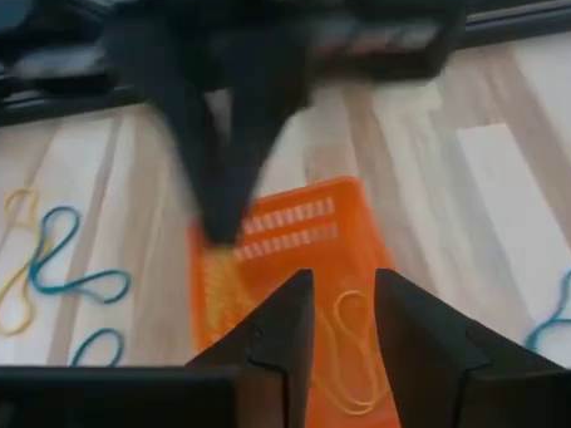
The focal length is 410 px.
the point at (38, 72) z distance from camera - 6.7 in
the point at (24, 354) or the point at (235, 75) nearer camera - the point at (235, 75)
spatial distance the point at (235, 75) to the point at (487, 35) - 13.9 in
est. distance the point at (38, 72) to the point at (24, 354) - 8.6 in
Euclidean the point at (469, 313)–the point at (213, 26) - 8.8 in
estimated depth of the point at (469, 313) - 10.1 in
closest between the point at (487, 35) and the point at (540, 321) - the point at (540, 321)
